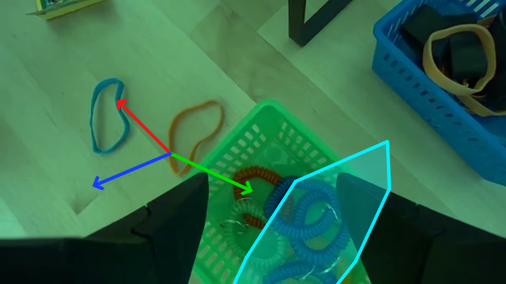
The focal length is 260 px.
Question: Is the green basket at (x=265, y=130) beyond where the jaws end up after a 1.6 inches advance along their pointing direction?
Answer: Yes.

